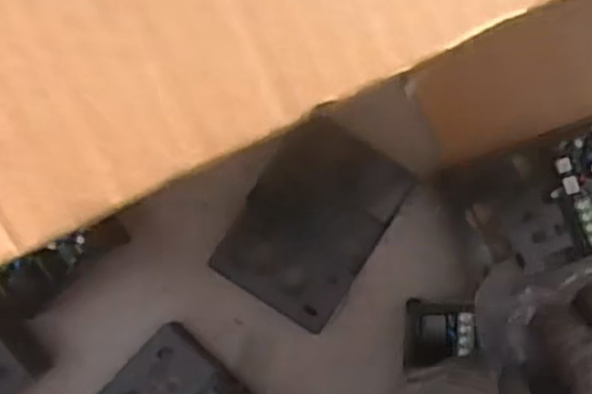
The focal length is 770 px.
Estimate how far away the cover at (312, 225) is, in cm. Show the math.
Opposite edges: (366, 140), (262, 302)
True size ≈ 12.4 cm
Size in pixels = √((366 − 262)² + (302 − 140)²) = 193 px
Depth = focal length × true size ÷ size in pixels = 770 × 12.4 ÷ 193 = 49.5 cm
